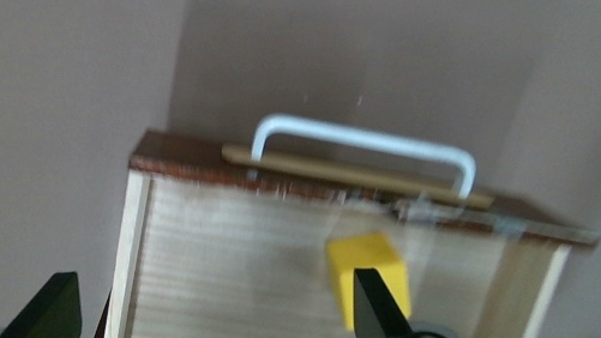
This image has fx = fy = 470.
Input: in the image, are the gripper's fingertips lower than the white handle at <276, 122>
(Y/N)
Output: Y
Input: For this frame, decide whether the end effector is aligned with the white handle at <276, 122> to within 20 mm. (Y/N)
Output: N
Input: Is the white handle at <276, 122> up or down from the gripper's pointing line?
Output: up
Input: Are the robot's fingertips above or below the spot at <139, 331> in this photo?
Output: above
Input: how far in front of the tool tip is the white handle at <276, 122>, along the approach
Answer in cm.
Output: 16.3
